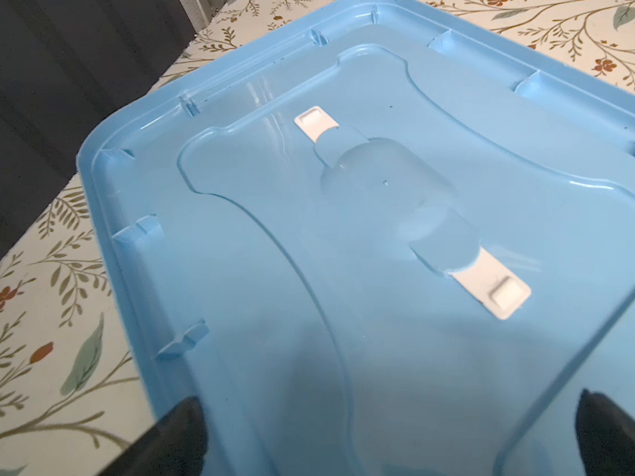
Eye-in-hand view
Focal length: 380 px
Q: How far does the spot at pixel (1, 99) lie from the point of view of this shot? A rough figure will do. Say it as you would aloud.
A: twenty-nine centimetres
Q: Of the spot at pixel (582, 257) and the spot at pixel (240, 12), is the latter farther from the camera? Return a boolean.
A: true
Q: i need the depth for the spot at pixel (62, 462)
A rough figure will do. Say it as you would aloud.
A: seventeen centimetres
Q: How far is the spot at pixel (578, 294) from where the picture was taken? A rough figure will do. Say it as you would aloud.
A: fourteen centimetres
